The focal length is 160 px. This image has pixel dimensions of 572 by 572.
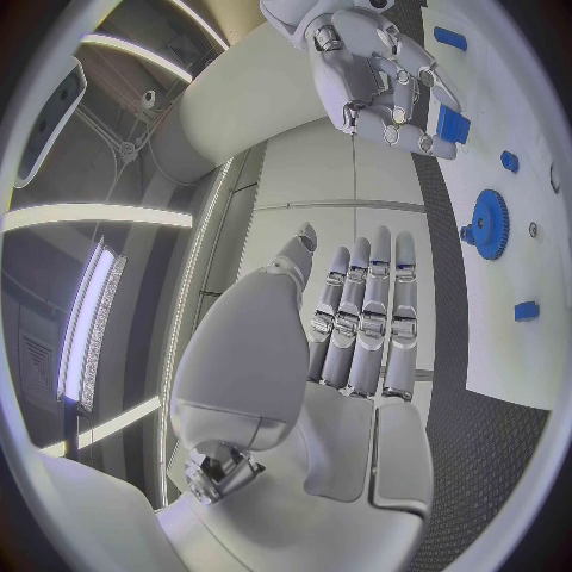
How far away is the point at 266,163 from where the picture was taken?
1.43 meters

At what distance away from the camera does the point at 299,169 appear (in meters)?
1.23

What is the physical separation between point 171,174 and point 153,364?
186.2cm

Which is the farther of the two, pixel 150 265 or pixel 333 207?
pixel 150 265

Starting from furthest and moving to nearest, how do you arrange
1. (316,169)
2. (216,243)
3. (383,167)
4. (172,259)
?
(216,243)
(172,259)
(316,169)
(383,167)

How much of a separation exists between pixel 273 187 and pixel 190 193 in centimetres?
138.6

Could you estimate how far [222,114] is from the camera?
1.13 meters

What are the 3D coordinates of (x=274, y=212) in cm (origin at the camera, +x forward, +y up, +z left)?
(123.5, 48.5, 10.9)

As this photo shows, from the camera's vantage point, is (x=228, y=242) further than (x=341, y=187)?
Yes

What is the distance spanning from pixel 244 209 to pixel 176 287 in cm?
103.6

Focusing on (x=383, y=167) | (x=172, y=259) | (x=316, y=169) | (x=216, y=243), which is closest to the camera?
(x=383, y=167)

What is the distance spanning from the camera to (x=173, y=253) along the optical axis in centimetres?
153.5

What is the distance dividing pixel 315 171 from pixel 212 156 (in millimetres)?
1278

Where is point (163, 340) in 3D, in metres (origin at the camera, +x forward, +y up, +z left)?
(1.241, -0.396, 1.187)

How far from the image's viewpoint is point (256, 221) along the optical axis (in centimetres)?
130.0

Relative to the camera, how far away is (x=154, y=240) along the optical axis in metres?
1.39

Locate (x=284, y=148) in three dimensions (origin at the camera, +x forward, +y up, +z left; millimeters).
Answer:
(1387, 1123, 41)

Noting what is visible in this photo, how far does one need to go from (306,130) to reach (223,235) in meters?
1.34

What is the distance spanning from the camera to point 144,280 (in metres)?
1.29

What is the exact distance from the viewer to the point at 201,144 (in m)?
1.39

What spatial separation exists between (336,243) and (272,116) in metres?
1.18

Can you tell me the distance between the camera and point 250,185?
190.8 centimetres
